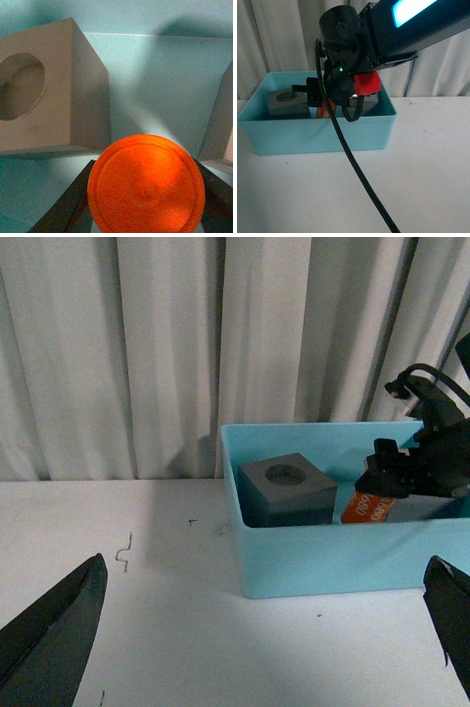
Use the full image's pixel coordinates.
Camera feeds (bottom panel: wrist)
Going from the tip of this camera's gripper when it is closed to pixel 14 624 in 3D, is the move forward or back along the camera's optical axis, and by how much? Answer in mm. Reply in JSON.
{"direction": "back", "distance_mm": 30}

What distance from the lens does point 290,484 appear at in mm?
473

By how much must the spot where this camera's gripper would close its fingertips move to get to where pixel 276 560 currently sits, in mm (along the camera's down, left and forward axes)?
(64, -35, 281)

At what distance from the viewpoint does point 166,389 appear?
1.753 feet

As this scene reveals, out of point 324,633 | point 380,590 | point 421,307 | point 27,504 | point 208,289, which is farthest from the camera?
point 27,504

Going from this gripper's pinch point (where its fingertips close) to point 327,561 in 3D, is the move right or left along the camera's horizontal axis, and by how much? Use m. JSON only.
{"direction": "right", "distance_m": 0.087}

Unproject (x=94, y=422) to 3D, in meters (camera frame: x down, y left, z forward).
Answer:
(-0.071, 0.203, 0.559)

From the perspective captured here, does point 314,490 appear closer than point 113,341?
Yes

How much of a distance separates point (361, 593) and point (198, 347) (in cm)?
36.0

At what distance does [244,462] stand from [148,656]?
0.308m

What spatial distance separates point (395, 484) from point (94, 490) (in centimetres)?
43.4

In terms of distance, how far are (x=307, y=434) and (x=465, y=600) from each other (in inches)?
19.45

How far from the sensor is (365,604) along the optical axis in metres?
0.419

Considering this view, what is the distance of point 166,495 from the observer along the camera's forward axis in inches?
23.22

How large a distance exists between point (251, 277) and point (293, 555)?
1.051ft

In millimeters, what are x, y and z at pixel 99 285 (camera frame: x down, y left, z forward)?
(-225, 164, 466)

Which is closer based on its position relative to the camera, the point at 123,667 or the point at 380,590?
the point at 123,667

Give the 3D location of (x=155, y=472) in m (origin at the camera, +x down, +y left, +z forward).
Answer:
(0.001, 0.127, 0.617)

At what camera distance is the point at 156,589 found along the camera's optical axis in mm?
428

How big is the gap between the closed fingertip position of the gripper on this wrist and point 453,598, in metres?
0.046

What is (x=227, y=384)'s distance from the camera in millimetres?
530

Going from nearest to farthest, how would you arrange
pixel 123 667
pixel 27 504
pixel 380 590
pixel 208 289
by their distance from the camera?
pixel 123 667 → pixel 380 590 → pixel 208 289 → pixel 27 504

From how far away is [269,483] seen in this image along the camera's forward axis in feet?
1.503

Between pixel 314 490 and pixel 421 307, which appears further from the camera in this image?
pixel 421 307

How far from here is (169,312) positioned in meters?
0.481

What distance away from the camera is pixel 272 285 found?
0.468 meters

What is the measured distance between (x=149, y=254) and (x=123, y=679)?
1.460ft
